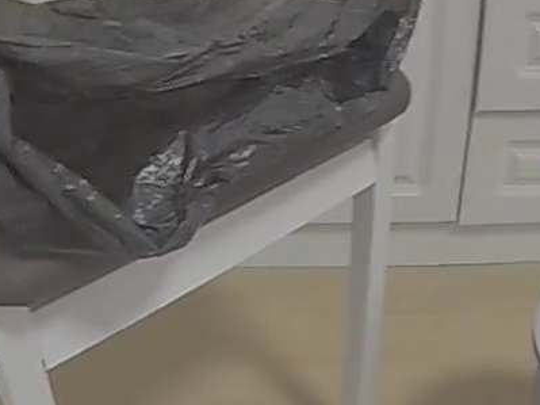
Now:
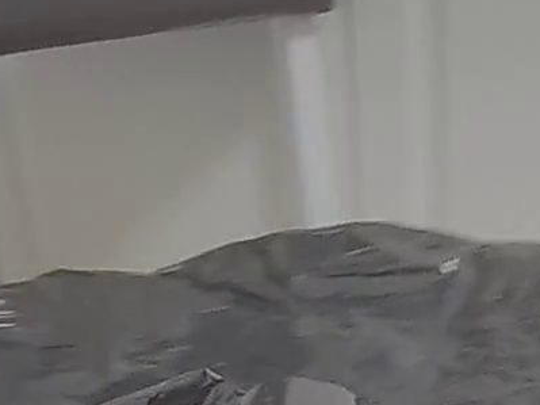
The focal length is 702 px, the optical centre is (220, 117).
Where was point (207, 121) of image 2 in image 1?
out of view
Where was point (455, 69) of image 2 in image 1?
out of view
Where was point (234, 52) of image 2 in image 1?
out of view
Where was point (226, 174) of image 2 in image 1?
out of view
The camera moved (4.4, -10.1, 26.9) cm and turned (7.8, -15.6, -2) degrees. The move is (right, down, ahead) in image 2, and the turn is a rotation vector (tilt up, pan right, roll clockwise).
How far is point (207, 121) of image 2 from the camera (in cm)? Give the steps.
Same point in image 1: out of view, so can't triangulate
Estimated depth ≈ 60.9 cm
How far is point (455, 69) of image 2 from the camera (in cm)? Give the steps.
Same point in image 1: out of view, so can't triangulate
Estimated depth ≈ 52.8 cm
